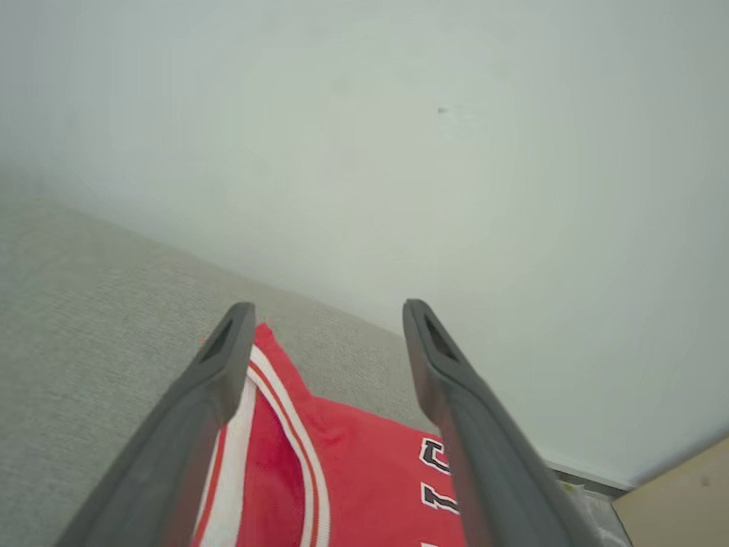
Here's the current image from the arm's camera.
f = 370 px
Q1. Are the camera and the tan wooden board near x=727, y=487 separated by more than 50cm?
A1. yes

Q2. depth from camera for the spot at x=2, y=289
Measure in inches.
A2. 8.2

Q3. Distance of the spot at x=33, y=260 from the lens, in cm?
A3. 23.7

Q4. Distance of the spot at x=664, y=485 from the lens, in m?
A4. 0.821

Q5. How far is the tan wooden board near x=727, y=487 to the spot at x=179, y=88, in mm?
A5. 1195

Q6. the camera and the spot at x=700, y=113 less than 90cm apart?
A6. yes

